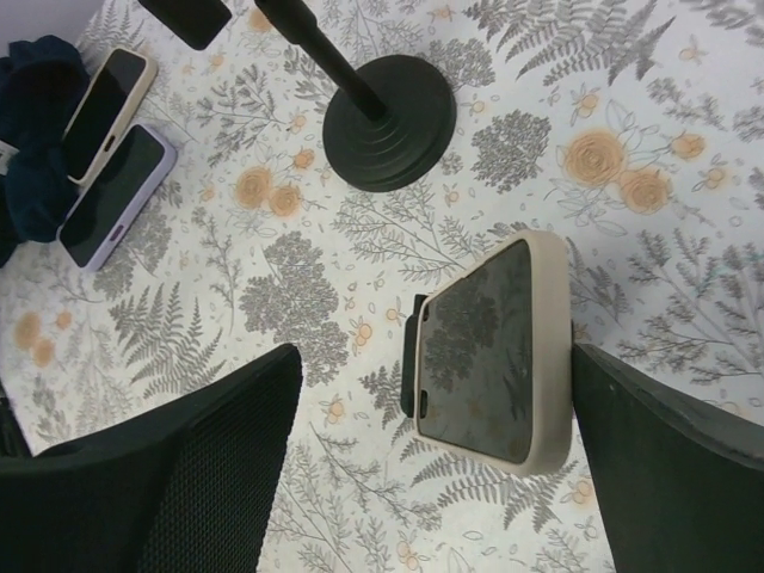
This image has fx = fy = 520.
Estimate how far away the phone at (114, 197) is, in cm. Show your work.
Actual span ≈ 15.1 cm
Edges: (71, 259), (159, 135)
Span in the image = √((159 - 71)² + (259 - 135)²) = 152 px
Distance = focal length × actual span / span in the image = 520 × 15.1 / 152 = 51.7 cm
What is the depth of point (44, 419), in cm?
49.2
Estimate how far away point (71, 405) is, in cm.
48.2
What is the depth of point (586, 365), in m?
0.134
